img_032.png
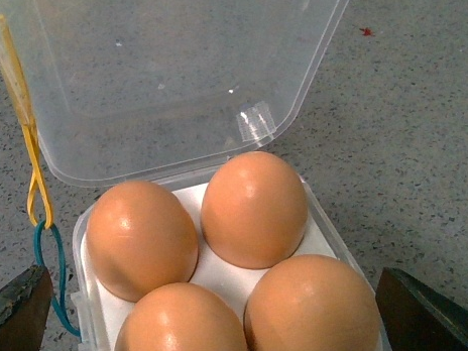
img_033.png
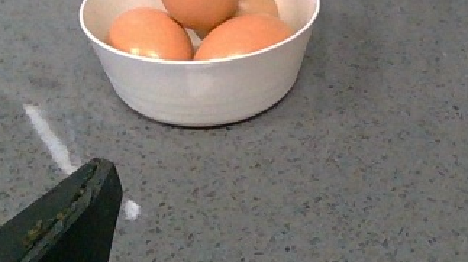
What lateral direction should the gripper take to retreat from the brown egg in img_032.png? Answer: left
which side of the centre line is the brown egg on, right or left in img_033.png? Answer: left
